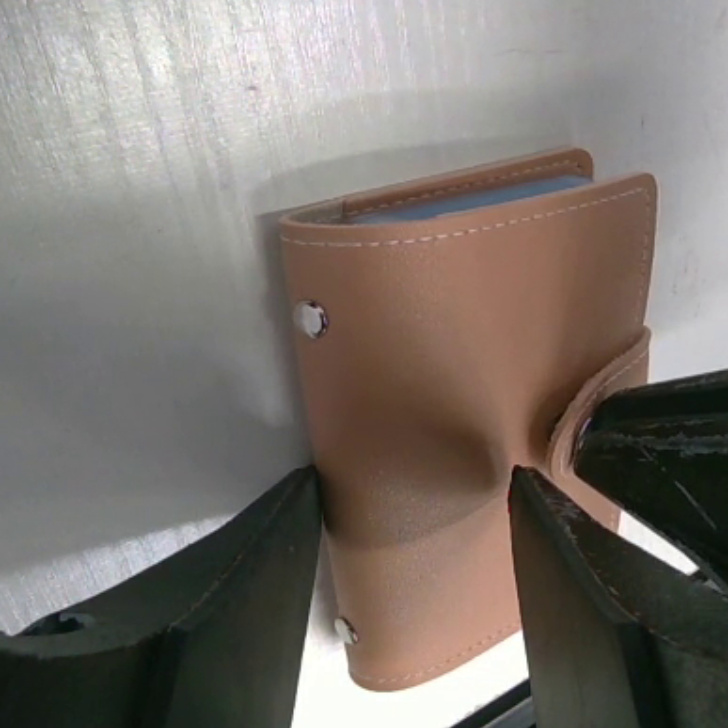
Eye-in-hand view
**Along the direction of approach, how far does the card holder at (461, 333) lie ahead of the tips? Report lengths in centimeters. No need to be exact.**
1 cm.

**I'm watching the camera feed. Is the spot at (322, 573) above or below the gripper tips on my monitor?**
Below.

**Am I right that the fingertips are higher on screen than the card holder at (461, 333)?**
No.

